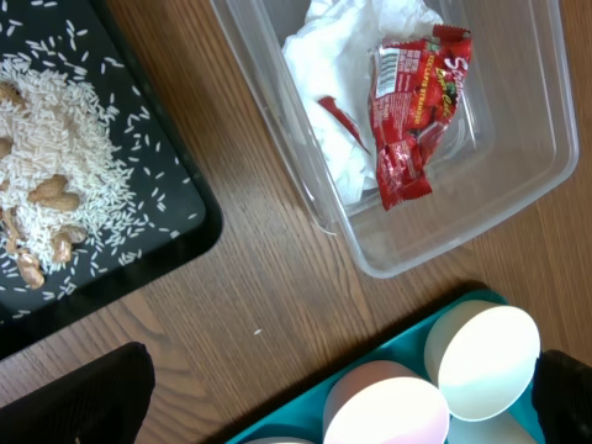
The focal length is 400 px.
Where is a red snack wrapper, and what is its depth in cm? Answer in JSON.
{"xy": [421, 67], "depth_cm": 27.2}
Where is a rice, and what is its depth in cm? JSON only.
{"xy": [64, 147], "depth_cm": 25.5}
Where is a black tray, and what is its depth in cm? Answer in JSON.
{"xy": [24, 316], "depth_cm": 27.6}
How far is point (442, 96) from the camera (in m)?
0.29
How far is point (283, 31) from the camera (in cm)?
29.2
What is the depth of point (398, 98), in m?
0.29
